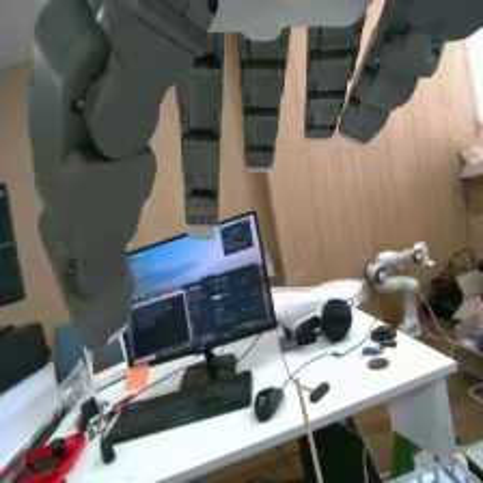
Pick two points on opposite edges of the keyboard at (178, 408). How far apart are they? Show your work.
Real size ≈ 43.3 cm
Edge pixels: (112, 427), (251, 388)
Size in the image = sqrt((251 - 112)^2 + (427 - 388)^2) = 144 px
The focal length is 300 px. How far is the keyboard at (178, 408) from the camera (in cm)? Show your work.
Distance = focal length * real size / size in the image = 300 * 43.3 / 144 = 90.2 cm
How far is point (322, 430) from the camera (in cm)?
104.2
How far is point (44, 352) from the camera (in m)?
1.181
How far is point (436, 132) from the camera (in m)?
2.865
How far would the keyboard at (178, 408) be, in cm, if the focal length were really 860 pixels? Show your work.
Distance = focal length * real size / size in the image = 860 * 43.3 / 144 = 258.6 cm
